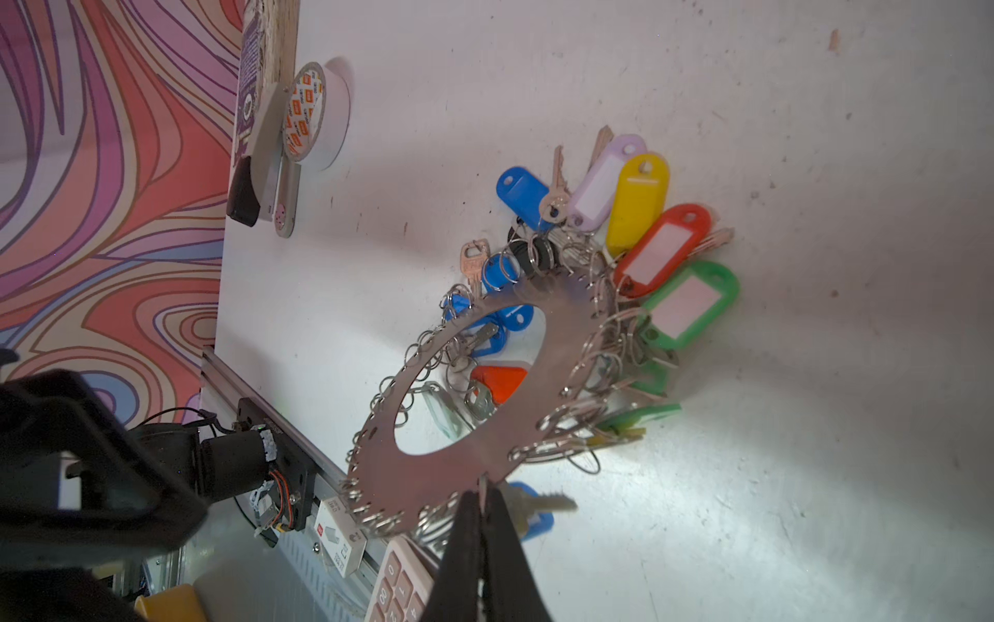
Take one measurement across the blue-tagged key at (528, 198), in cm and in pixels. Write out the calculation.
Actual size ≈ 2.2 cm
Edges: (515, 212), (543, 184)
Size in the image = sqrt((543 - 515)^2 + (212 - 184)^2) = 40 px
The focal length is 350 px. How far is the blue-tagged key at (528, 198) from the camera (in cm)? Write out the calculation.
Depth = focal length * actual size / size in the image = 350 * 2.2 / 40 = 19.3 cm
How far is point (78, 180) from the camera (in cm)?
46.6
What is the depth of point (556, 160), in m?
0.20
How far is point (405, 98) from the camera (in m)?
0.29
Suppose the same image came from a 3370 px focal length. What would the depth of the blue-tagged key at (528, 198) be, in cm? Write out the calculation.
Depth = focal length * actual size / size in the image = 3370 * 2.2 / 40 = 185.4 cm
